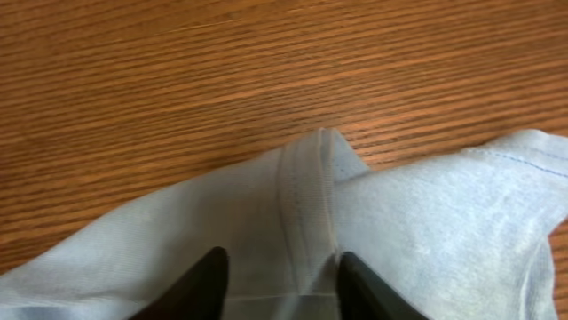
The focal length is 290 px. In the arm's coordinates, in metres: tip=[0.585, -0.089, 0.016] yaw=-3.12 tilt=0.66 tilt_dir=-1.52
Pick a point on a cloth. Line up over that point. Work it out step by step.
Cloth: at (446, 219)
Where the gripper would land: (283, 260)
Offset right in the image ≈ 0.058 m
Offset up in the image ≈ 0.015 m
Image right, in the arm's axes = (cos(yaw), sin(yaw)) = (cos(-3.12), sin(-3.12)) = (-1.000, -0.022)
Image up, in the arm's axes = (-sin(yaw), cos(yaw)) = (0.022, -1.000)
Move = offset right × image right + offset up × image up = 0.058 × (-1.000, -0.022) + 0.015 × (0.022, -1.000) = (-0.058, -0.016) m
Goal = tip + move = (0.585, -0.089) + (-0.058, -0.016) = (0.527, -0.105) m
Length of the move = √((-0.058)² + (-0.016)²) = 0.060 m
Lined up before moving (within 0.02 m)? 0.060 ≥ 0.02, so no
